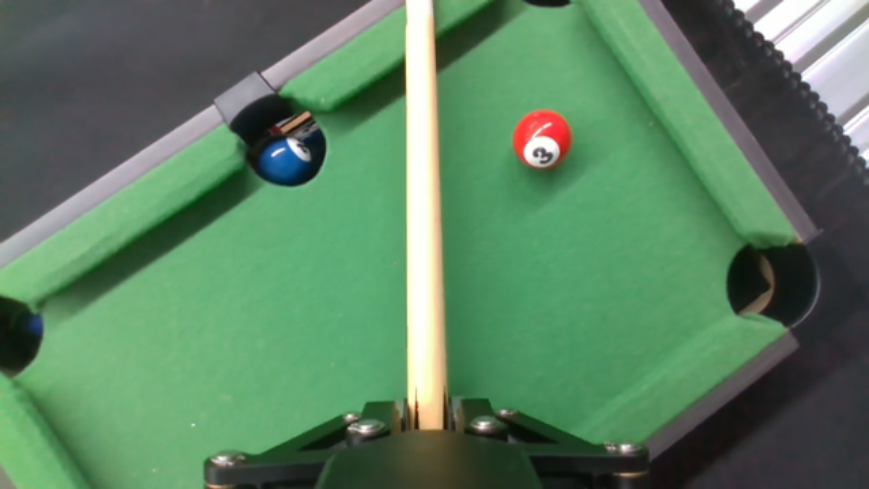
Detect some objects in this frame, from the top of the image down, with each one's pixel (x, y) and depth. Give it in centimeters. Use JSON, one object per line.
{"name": "red billiard ball", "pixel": [542, 139], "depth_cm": 26.0}
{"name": "blue billiard ball", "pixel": [289, 160], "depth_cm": 28.0}
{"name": "blue billiard ball", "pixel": [33, 325], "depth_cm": 28.1}

